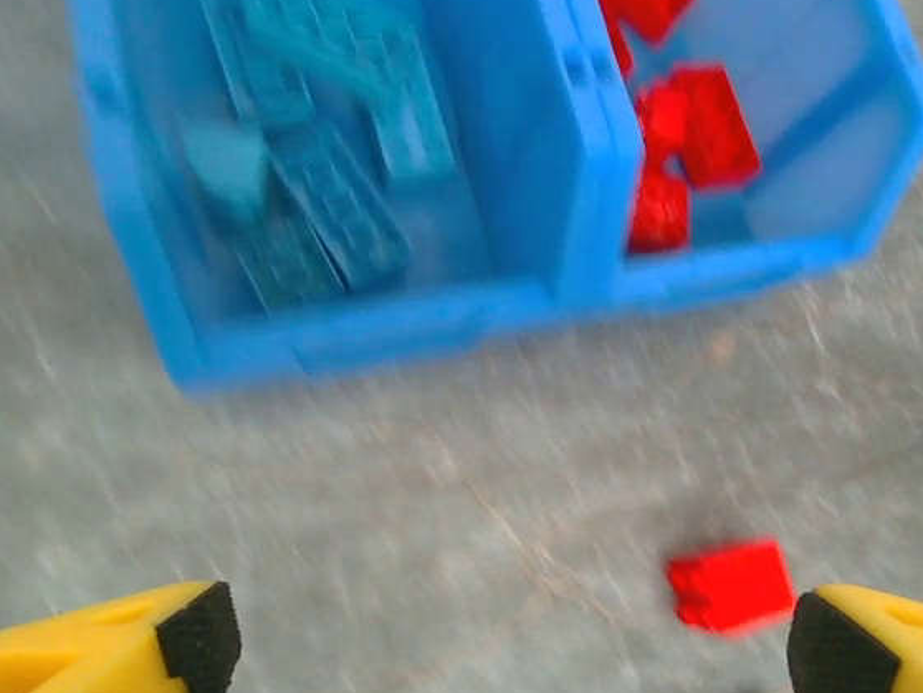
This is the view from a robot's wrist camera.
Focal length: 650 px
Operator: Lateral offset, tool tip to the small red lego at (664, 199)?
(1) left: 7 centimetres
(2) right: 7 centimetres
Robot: (2)
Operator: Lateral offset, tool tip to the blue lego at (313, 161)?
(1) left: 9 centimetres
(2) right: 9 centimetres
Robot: (1)
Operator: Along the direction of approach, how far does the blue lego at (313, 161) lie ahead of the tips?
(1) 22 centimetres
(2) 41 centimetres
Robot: (1)
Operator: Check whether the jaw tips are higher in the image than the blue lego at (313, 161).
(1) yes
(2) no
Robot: (2)
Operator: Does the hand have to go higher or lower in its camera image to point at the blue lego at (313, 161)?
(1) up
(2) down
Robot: (1)
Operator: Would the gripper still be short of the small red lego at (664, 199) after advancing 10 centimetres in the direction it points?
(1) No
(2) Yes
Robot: (2)
